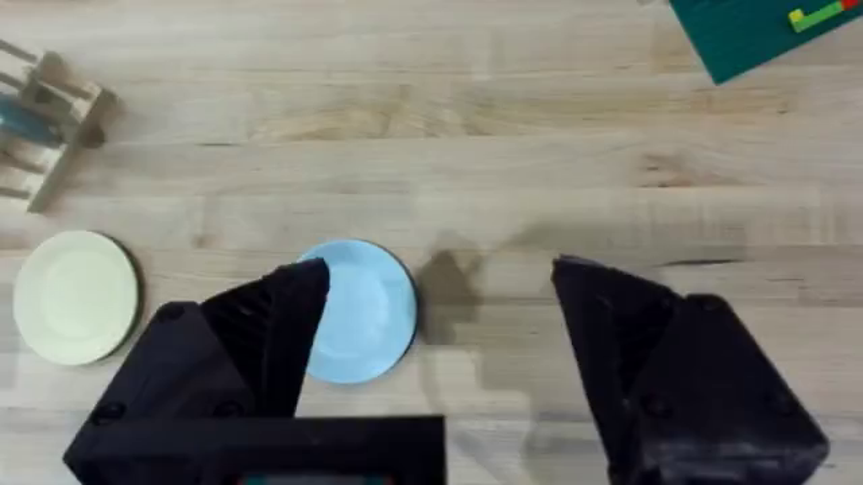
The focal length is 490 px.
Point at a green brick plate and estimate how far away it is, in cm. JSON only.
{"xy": [755, 31], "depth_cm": 38.1}
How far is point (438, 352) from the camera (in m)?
0.391
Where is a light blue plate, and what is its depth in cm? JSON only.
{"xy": [360, 310], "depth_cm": 39.5}
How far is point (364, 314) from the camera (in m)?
0.394
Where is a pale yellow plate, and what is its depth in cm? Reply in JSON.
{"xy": [74, 297], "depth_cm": 42.9}
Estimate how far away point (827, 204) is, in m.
0.366
